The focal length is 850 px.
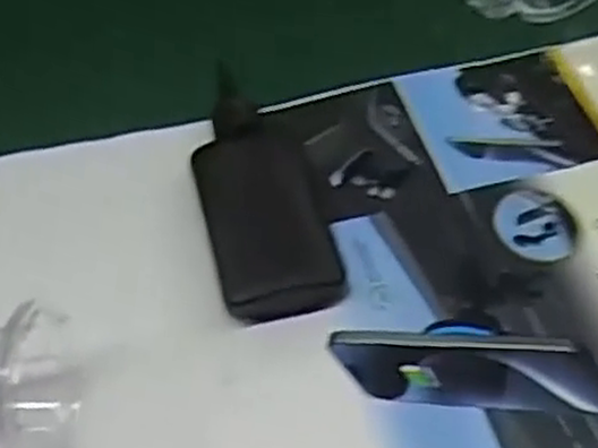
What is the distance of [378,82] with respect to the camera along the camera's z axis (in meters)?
0.46

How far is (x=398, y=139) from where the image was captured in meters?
0.43

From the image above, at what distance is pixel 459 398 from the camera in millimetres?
356

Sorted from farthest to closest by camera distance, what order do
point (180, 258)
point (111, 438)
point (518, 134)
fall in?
point (518, 134) > point (180, 258) > point (111, 438)

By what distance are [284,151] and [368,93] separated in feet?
0.21

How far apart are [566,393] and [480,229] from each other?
0.09 metres

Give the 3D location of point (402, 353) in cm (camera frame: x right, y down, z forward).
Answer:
(4.5, 5.6, 36.7)

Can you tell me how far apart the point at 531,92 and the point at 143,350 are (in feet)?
0.81

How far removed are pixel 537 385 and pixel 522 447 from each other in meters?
0.03

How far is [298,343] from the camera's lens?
1.208ft

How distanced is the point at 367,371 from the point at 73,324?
5.04 inches

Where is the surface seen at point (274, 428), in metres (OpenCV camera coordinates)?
(-0.010, 0.085, 0.351)

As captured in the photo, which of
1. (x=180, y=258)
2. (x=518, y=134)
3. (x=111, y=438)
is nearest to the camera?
(x=111, y=438)

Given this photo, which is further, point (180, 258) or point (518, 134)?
point (518, 134)

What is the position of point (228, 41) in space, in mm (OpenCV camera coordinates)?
(-45, -116, 538)

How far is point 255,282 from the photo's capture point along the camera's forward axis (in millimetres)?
368

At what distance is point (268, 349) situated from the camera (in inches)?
14.48

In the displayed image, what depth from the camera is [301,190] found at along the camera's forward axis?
0.41m

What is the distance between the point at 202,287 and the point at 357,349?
2.93 inches

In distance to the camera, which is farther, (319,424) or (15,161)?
(15,161)

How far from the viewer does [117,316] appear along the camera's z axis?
0.37 m

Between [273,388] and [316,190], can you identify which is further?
[316,190]

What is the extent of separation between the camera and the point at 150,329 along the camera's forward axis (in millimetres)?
370
